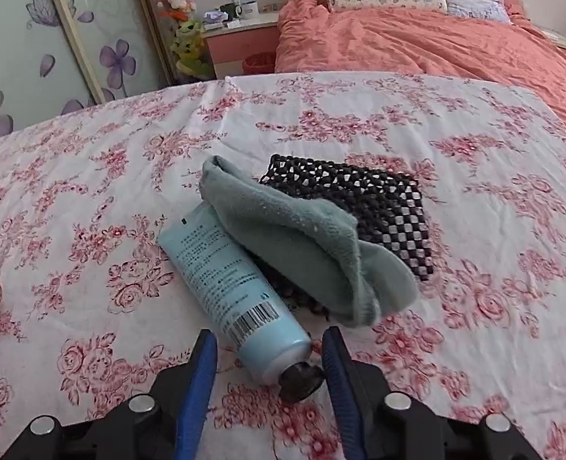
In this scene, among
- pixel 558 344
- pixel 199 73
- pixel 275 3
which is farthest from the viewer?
pixel 199 73

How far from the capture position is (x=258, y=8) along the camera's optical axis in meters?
1.777

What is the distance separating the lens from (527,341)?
11.5cm

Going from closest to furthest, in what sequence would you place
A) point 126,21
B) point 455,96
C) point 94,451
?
point 94,451 < point 455,96 < point 126,21

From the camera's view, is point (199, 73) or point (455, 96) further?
point (199, 73)

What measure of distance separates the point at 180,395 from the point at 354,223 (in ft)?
0.288

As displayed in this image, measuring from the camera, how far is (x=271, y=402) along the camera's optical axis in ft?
0.383

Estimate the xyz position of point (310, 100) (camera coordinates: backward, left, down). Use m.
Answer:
(-0.268, -0.023, -0.107)

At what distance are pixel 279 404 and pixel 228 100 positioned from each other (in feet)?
0.818

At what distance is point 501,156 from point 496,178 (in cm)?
3.0

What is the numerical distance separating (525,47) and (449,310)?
1710mm

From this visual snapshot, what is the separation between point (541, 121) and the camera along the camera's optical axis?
23.0cm

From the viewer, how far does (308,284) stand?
0.131 meters

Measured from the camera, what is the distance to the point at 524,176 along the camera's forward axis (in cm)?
18.4

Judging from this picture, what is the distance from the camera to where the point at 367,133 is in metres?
0.227

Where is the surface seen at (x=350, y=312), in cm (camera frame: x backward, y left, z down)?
(-12.1, -2.5, 3.0)

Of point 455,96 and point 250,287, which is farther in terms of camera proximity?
point 455,96

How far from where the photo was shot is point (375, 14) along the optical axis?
140.9 centimetres

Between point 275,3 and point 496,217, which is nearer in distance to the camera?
point 496,217

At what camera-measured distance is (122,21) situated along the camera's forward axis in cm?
153.9

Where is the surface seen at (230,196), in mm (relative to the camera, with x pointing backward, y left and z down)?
(-152, 23, -15)

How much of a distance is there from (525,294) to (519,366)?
38 mm

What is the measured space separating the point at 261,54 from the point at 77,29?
3.172 ft
